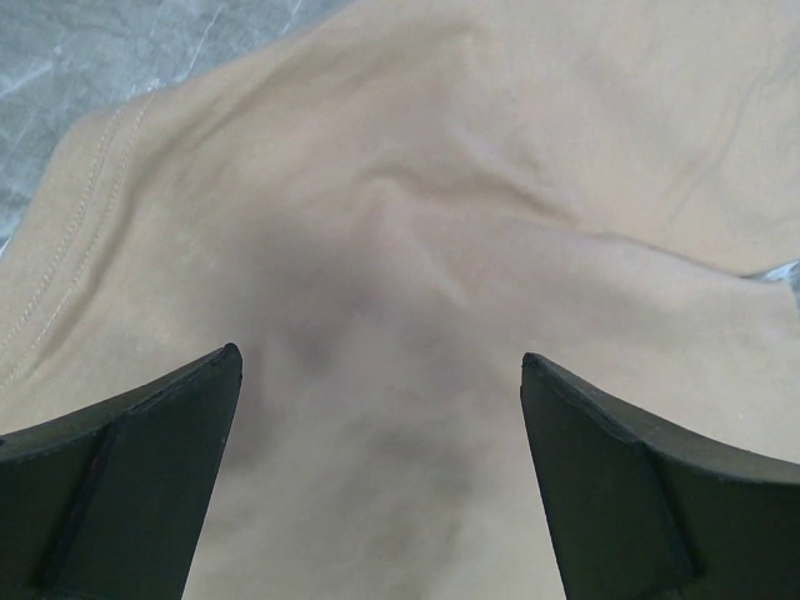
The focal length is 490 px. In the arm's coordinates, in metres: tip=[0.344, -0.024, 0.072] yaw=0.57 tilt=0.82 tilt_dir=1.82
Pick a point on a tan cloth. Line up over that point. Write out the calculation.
Tan cloth: pixel (418, 194)
Where the gripper would land: (339, 328)
Offset right in the image ≈ 0.033 m
Offset up in the image ≈ 0.056 m
Image right, in the arm's axes = (cos(yaw), sin(yaw)) = (cos(0.57), sin(0.57)) = (0.842, 0.540)
Image up, in the arm's axes = (-sin(yaw), cos(yaw)) = (-0.540, 0.842)
Move = offset right × image right + offset up × image up = 0.033 × (0.842, 0.540) + 0.056 × (-0.540, 0.842) = (-0.002, 0.065) m
New position = tip + move = (0.344, -0.024) + (-0.002, 0.065) = (0.342, 0.041) m
Distance to move = √((-0.002)² + 0.065²) = 0.065 m
Lined up before moving (within 0.02 m)? 0.065 ≥ 0.02, so no
